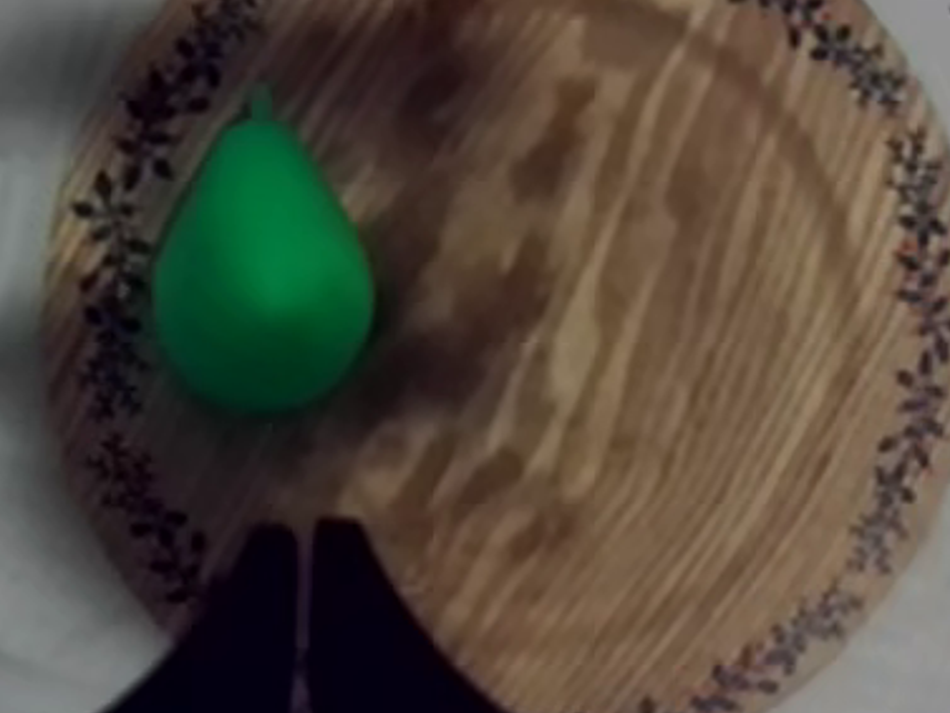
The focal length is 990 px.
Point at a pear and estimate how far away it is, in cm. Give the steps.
Location: (263, 270)
Edges: (190, 189), (329, 390)
Apparent size = √((329 - 190)² + (390 - 189)²) = 244 px
Actual size ≈ 6.7 cm
Distance = focal length × actual size / apparent size = 990 × 6.7 / 244 = 27.2 cm
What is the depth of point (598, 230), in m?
0.29
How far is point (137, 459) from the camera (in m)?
0.30
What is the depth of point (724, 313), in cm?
29.4
